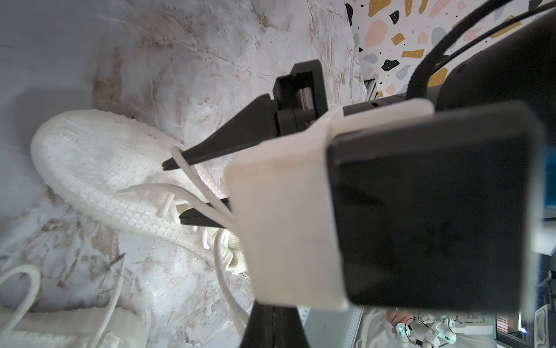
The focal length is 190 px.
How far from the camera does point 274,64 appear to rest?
30.8cm

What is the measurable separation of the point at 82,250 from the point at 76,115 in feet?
0.35

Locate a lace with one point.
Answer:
(193, 177)

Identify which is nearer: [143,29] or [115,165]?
[115,165]

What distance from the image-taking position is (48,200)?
153 millimetres

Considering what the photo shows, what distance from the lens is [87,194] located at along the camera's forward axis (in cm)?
14.6

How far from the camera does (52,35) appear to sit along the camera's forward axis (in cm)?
14.7

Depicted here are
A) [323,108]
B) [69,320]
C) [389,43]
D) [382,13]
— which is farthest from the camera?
[389,43]

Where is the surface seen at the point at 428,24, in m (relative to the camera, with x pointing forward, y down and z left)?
(0.453, -0.342, -0.359)

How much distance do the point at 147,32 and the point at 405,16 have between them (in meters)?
0.56

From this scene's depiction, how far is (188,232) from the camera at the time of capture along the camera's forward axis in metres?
0.19

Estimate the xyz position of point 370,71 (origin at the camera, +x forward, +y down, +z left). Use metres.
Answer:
(0.586, -0.309, -0.291)

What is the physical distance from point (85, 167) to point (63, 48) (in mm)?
91

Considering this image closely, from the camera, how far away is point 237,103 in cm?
26.7

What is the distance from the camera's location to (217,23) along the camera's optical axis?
23.6cm

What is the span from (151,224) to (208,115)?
0.13 meters

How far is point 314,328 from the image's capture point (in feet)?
1.60
